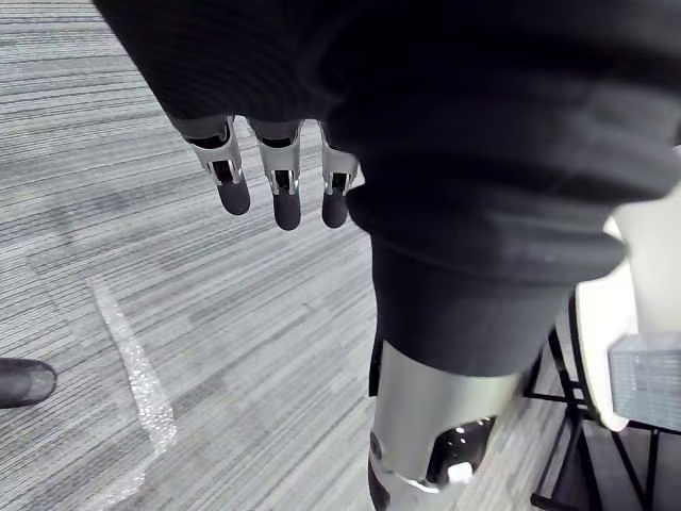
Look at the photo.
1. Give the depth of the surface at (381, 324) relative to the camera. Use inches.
3.3
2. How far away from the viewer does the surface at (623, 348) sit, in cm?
104.6
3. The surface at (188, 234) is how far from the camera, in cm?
58.4
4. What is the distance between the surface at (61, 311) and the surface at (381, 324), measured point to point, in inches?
22.7
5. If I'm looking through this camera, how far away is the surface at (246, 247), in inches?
25.5
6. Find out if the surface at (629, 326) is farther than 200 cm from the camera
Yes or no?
No.
